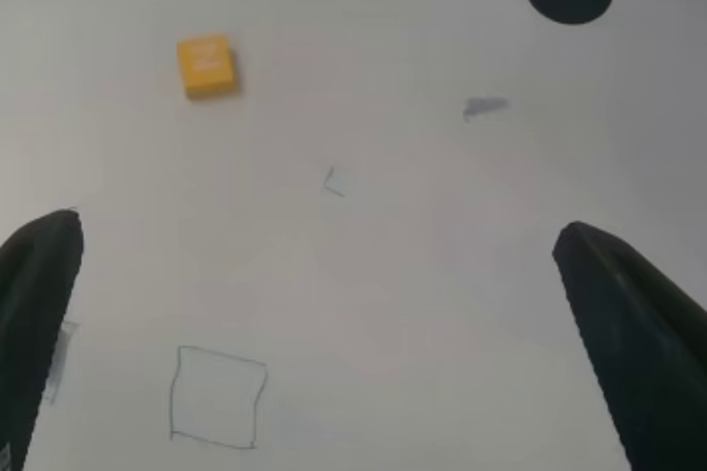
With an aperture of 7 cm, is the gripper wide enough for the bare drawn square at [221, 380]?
Yes.
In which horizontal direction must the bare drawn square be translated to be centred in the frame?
right
